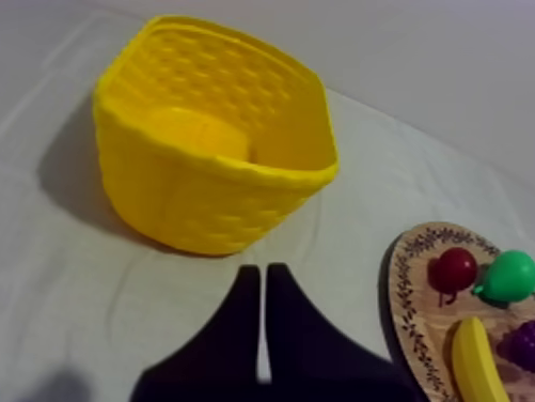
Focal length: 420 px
Query: width of the yellow basket? Report lengths in centimeters. Roughly is fine. Answer in JSON.
Result: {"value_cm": 18}
Query: the depth at the banana? Report lengths in centimeters. Roughly is fine. Answer in JSON.
Result: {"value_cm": 32}
